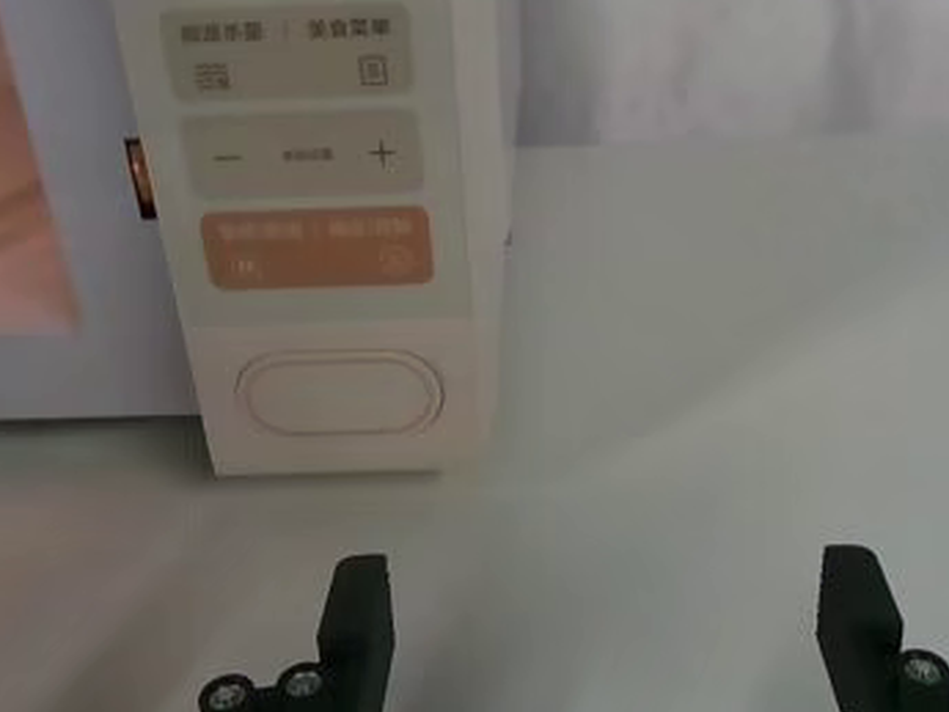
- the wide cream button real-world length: 5.6 centimeters
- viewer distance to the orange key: 27.8 centimeters
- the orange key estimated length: 5.8 centimeters
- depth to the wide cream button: 30.1 centimeters
